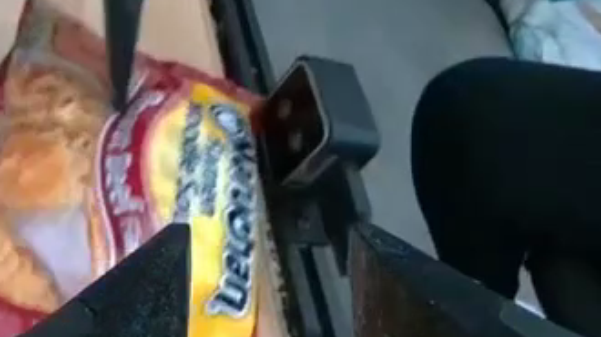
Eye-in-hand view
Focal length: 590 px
- Is the closest approach of the TCP's axis to the packet at pixel (75,175) within 0.04 m?
A: Yes
B: No
- B
- Quick check: fingertips to the packet at pixel (75,175), along the approach axis, how far?
A: 0.131 m
B: 0.211 m
C: 0.082 m
D: 0.339 m
- C
